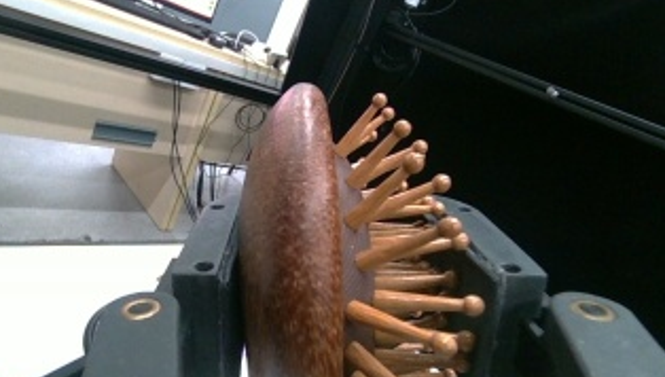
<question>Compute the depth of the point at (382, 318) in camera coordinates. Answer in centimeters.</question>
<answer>Maybe 8.2cm.</answer>
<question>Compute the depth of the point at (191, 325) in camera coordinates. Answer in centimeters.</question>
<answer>Maybe 7.7cm.</answer>
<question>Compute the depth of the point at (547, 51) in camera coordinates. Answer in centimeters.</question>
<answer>Maybe 122.7cm.</answer>
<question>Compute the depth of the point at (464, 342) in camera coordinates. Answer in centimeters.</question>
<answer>Maybe 8.5cm.</answer>
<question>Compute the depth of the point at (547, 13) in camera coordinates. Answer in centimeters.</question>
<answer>Maybe 124.1cm.</answer>
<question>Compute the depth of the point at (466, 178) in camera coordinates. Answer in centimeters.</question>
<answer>Maybe 137.7cm.</answer>
